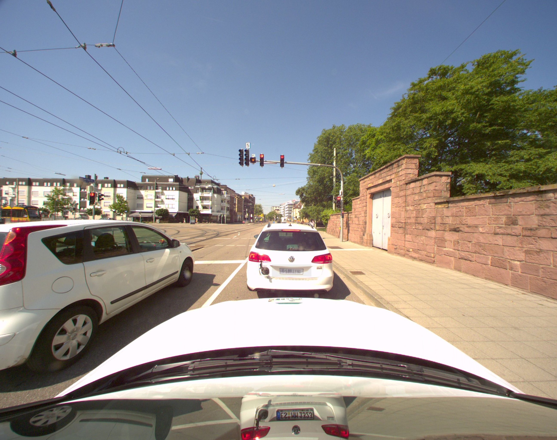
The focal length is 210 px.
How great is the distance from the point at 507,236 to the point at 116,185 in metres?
79.4

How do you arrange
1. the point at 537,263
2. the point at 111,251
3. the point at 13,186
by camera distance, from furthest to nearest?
1. the point at 13,186
2. the point at 537,263
3. the point at 111,251

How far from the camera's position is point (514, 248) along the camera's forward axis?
4.20m

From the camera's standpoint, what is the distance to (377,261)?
7.10 m

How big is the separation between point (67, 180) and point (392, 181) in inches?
3446

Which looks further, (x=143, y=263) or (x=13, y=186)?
(x=13, y=186)

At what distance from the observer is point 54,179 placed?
201ft

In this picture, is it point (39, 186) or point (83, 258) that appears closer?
point (83, 258)

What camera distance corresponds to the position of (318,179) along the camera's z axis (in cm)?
2328

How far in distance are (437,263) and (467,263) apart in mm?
1030

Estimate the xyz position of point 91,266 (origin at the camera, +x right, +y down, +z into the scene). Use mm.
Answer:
(-2286, 562, 2497)

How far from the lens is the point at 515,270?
4194mm

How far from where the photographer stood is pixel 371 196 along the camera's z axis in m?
11.5

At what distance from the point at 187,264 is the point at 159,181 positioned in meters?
75.0

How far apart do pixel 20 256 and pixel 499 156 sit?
17.7 m

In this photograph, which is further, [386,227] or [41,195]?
[41,195]

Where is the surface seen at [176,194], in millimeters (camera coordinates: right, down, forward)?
(-33135, -7449, 65069)

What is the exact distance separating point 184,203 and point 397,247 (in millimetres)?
71552

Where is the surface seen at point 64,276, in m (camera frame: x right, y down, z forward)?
(-2.30, 0.60, 2.20)

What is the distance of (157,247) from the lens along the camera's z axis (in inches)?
152

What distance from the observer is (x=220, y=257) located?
27.2ft

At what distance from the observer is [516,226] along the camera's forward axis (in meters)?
4.19

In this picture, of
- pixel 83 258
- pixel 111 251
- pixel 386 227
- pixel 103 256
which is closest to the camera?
pixel 83 258
